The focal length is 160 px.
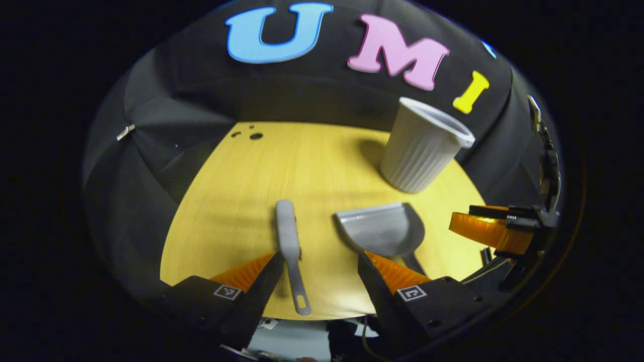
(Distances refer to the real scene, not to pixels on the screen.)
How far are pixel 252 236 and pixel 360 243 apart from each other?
23.5cm

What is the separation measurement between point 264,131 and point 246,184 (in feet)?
1.077

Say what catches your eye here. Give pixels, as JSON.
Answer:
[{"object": "broom", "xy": [288, 236]}]

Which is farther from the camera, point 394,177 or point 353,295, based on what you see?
point 394,177

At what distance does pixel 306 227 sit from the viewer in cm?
34.7

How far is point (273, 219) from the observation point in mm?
344

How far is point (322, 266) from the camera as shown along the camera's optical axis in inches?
11.24

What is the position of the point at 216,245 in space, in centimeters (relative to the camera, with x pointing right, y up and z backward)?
(-23.3, -15.5, -27.7)

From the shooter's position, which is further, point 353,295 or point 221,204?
point 221,204

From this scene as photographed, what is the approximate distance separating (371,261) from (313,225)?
0.783 ft

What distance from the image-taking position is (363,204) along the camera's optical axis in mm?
403

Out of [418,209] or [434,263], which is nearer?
[434,263]

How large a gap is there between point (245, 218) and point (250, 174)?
0.161 meters

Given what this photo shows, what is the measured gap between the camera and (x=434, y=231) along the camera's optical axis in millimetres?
352

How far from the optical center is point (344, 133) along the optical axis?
0.647 meters

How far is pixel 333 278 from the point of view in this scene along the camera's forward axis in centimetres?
27.0

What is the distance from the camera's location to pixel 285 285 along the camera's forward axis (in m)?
0.250

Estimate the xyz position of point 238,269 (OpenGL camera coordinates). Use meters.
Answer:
(-0.064, -0.075, -0.096)
